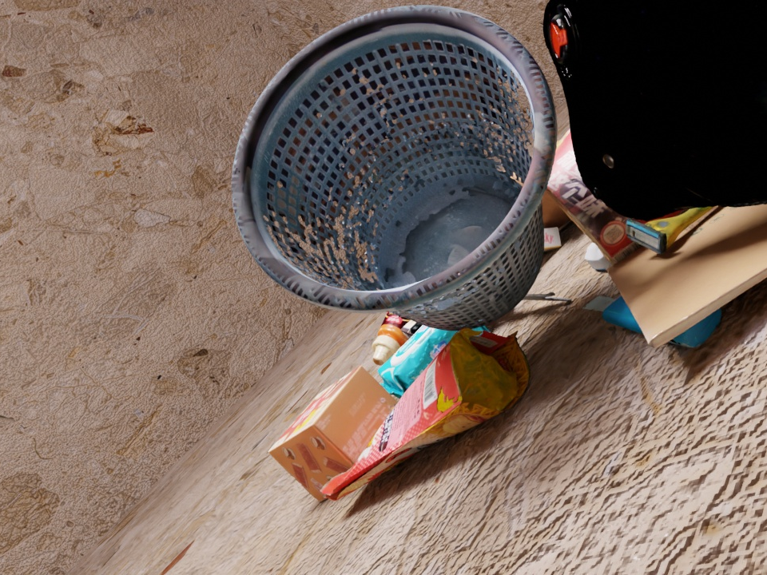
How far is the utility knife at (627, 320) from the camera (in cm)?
52.4
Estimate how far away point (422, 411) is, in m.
0.602
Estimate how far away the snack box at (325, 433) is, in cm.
75.5
